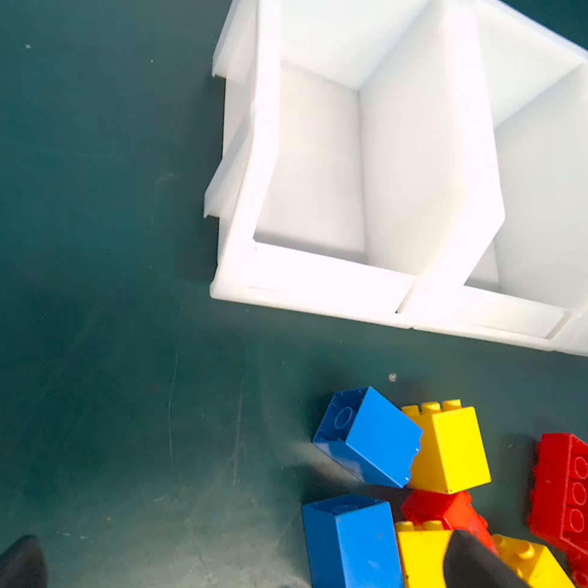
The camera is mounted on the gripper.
- State whether the yellow brick at (450, 465) appears left or right of the gripper.
= right
- State whether the yellow cube at (526, 557) appears left or right of the gripper.
= right
- State whether the blue lego at (367, 435) appears left or right of the gripper.
= right
- How far does the hand have to reach forward to get level with the yellow cube at (526, 557) in inches? Number only.
= 3.1
- How much more forward travel do the fingers need to be level with the yellow brick at (450, 465) in inches? Number only.
= 3.6
